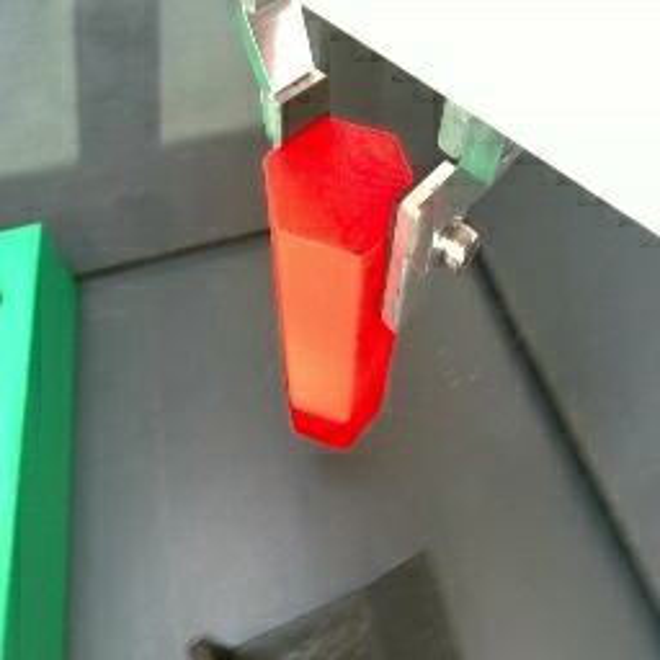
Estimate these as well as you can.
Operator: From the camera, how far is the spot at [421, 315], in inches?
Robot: 11.7 in
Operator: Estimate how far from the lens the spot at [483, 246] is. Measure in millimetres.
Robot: 311 mm
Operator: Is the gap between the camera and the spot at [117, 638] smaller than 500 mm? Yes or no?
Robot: Yes
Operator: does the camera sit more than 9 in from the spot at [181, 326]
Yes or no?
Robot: Yes
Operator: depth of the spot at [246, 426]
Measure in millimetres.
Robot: 259 mm
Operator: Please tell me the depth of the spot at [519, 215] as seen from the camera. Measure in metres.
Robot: 0.297 m
